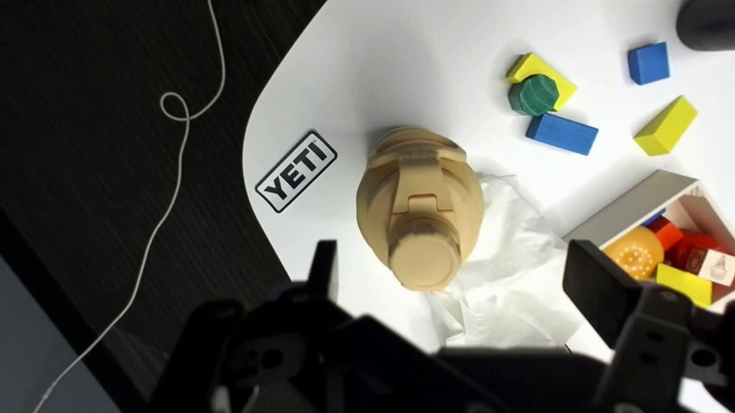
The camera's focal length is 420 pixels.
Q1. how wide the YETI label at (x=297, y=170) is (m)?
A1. ~0.044m

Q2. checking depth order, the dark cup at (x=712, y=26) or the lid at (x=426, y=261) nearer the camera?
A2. the lid

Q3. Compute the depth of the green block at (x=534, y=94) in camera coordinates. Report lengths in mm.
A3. ~416mm

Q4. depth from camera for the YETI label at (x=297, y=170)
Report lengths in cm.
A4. ~48.7cm

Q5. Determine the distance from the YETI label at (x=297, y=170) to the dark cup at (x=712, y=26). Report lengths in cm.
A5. ~42.9cm

